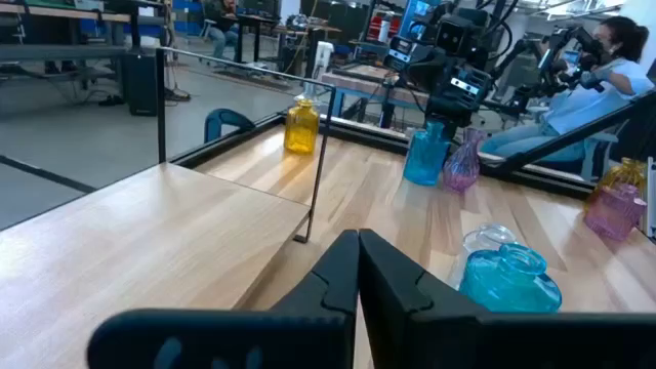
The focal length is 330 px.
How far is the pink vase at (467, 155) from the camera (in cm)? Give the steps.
True size ≈ 11.0 cm
Endpoints: (452, 188), (480, 131)
Size in pixels = sqrt((480 - 452)^2 + (188 - 131)^2) = 64 px
Distance = focal length * true size / size in pixels = 330 * 11.0 / 64 = 56.7 cm
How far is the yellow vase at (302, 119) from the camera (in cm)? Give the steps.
True size ≈ 10.0 cm
Endpoints: (299, 152), (305, 99)
Size in pixels = sqrt((305 - 299)^2 + (152 - 99)^2) = 53 px
Distance = focal length * true size / size in pixels = 330 * 10.0 / 53 = 62.3 cm
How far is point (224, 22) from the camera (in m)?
4.736
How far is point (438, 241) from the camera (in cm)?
44.0
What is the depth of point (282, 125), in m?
0.781
